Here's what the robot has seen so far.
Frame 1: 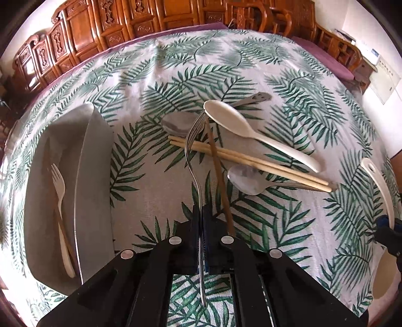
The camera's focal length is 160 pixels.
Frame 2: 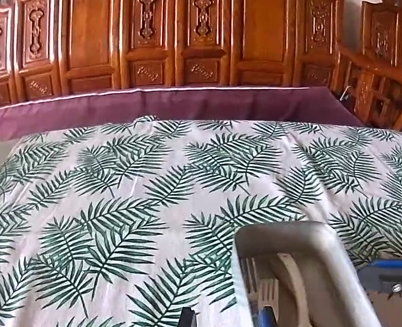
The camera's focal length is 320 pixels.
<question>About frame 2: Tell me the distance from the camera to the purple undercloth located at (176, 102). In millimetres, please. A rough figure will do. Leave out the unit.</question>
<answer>1115</answer>
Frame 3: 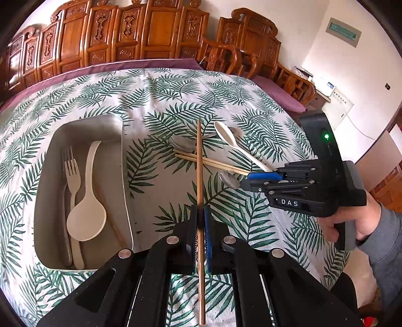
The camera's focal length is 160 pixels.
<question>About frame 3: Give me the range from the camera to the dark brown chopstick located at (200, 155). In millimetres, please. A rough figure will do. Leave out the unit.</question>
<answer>157</answer>
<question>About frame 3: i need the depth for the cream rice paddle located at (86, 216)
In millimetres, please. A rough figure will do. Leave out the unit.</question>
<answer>135</answer>
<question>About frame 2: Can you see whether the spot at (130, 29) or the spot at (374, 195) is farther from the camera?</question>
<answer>spot at (130, 29)</answer>
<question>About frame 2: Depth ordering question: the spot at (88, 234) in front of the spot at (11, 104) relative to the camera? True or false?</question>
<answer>True.</answer>
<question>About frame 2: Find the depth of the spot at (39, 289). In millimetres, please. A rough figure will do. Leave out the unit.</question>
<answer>327</answer>
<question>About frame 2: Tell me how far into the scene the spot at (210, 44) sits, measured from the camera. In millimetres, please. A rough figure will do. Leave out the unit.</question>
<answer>1252</answer>
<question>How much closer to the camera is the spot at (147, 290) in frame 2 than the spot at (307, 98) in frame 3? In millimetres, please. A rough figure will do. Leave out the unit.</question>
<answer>641</answer>
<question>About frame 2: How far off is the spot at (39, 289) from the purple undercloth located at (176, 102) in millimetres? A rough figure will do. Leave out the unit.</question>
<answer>872</answer>
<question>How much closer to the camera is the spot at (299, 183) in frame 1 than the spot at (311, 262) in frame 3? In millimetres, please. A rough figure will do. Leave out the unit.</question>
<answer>41</answer>
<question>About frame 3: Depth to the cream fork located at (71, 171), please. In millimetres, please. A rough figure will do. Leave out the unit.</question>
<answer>165</answer>
